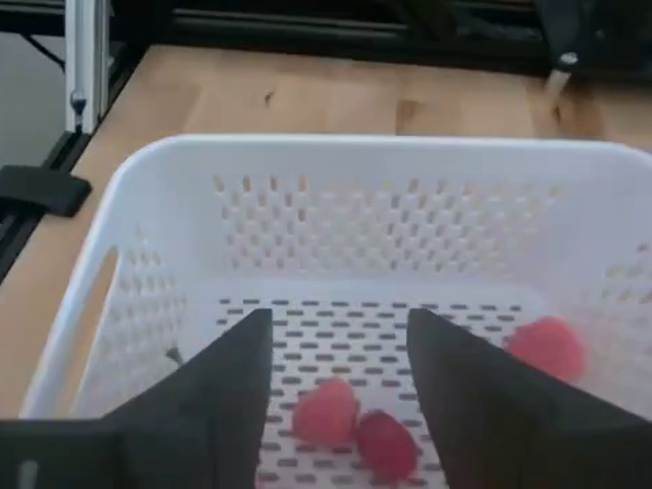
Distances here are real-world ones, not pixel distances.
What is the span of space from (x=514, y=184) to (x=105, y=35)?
0.28 m

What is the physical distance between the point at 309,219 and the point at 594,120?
230mm

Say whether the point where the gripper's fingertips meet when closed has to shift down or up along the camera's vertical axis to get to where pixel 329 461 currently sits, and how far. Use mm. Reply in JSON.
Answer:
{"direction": "down", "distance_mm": 66}

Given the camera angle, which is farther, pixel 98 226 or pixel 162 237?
pixel 162 237

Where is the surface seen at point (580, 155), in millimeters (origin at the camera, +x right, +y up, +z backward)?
(92, 32, -163)

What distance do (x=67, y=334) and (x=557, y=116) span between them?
31.6cm

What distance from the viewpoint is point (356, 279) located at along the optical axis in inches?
8.57

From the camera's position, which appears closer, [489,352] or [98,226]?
[489,352]

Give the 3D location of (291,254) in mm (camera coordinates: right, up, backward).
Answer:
(-17, -5, -205)

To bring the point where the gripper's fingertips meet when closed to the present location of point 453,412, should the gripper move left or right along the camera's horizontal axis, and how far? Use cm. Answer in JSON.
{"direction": "right", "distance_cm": 1.8}

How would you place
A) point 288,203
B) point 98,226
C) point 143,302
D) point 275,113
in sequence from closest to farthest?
1. point 98,226
2. point 143,302
3. point 288,203
4. point 275,113

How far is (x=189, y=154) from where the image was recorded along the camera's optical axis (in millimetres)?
162

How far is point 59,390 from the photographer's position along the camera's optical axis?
0.11 meters

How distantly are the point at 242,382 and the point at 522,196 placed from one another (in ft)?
0.48

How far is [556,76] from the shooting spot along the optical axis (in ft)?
1.02

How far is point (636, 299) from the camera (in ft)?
0.56

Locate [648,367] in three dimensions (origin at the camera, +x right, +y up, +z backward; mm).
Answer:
(116, -44, -162)

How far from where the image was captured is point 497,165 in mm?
169

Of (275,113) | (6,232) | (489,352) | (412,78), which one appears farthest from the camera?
(412,78)

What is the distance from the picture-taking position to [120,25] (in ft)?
1.06

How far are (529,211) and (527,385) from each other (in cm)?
13.0

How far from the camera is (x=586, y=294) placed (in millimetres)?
195

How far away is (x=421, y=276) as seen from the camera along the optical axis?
214mm

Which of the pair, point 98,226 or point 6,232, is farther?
point 6,232

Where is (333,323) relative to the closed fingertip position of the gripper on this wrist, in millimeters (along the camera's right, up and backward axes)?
(-2, -18, -98)

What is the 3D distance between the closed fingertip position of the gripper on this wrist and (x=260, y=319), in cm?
2.4
